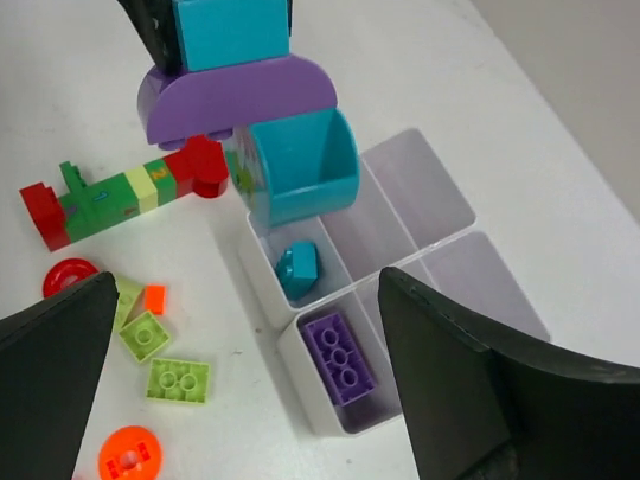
[request] how big is the lime green brick near x=178, y=382 lengthwise
Answer in inches. Roughly is fine. Write numbers in words.
[reply] Two inches.
[request] Determine whether the lime green brick near x=178, y=382 is wider than 3 inches.
[reply] No.
[request] What distance is there between the lime green brick near x=178, y=382 and the teal lego near x=232, y=24 in inches? Roughly is fine. Write numbers in words.
[reply] Twelve inches.
[request] What's the z-distance of the lime green brick near x=178, y=382 from the camera in inches? Roughly is fine. Write numbers in words.
[reply] Fifteen inches.
